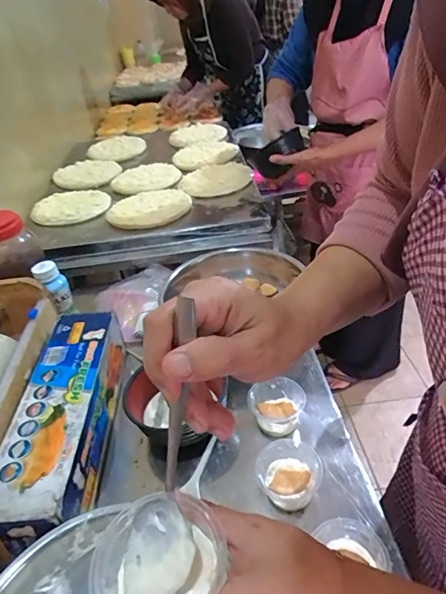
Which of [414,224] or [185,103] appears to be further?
[185,103]

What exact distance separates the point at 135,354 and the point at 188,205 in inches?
17.90

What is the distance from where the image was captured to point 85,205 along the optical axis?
3.674 feet

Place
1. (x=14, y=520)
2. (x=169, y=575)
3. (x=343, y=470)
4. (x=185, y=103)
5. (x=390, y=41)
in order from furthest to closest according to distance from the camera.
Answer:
(x=185, y=103), (x=390, y=41), (x=343, y=470), (x=14, y=520), (x=169, y=575)

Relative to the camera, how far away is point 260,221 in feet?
3.198

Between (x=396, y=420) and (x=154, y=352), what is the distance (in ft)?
4.726

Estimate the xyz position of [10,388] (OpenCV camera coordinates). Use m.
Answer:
(-0.286, 0.123, 0.565)

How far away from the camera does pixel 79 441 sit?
49.6cm

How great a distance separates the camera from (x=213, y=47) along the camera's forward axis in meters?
2.050

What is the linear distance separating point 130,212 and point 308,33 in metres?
0.671

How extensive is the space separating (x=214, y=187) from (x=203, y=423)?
97.1 centimetres

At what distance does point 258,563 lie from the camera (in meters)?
0.232

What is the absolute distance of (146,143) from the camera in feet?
5.430

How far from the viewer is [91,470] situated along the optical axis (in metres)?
0.518

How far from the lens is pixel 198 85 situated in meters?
2.152

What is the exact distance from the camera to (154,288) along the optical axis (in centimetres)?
87.3

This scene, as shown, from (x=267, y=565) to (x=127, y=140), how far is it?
1618 millimetres

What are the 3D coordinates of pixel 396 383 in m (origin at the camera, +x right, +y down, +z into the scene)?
(0.641, 0.320, 1.552)

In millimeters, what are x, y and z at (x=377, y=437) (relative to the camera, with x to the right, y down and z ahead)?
(519, 473, 1407)

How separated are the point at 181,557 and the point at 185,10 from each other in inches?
89.65

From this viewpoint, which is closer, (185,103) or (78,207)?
(78,207)

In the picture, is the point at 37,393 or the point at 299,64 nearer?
the point at 37,393

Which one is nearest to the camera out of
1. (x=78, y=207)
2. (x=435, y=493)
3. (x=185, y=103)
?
(x=435, y=493)
